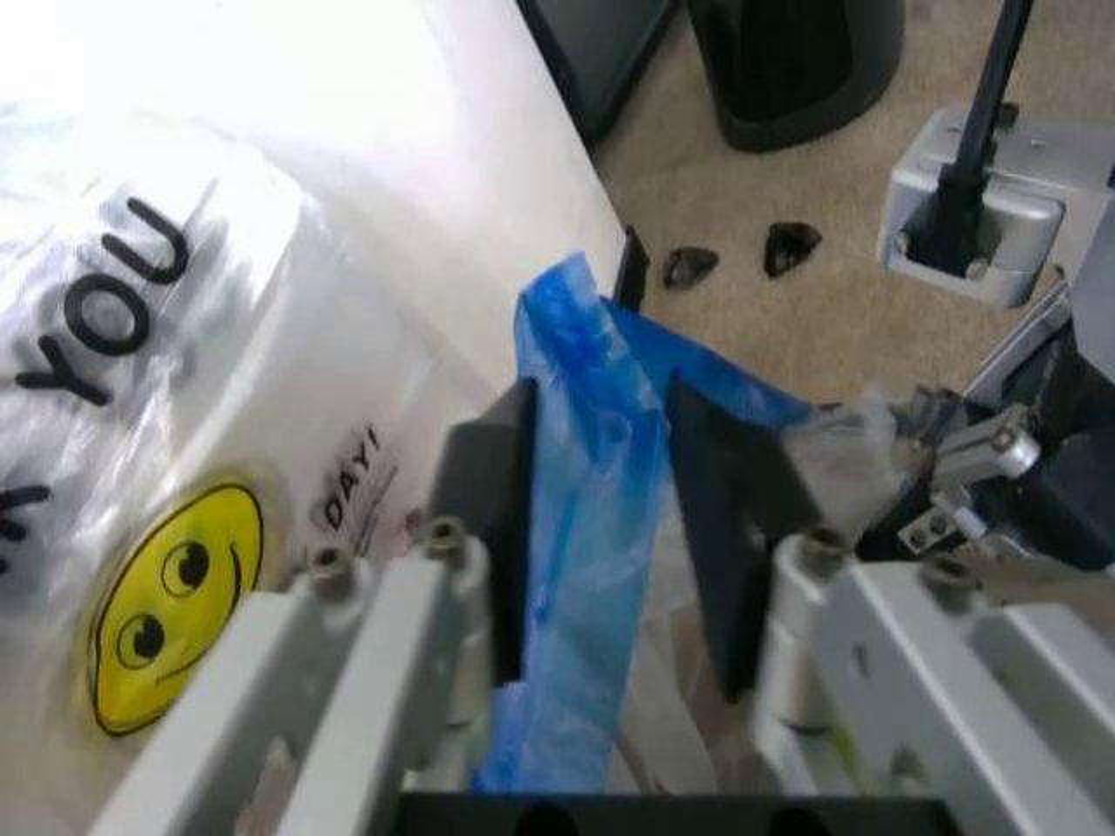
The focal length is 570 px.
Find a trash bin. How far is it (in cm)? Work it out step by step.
Location: (795, 68)
Edges: (708, 75), (892, 75)
Span in the image = 892 - 708 = 184 px
Real span ≈ 21.3 cm
Distance from the camera = focal length × real span / span in the image = 570 × 21.3 / 184 = 66.0 cm
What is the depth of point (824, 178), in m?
0.672
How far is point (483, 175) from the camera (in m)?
0.520
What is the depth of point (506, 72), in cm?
54.8
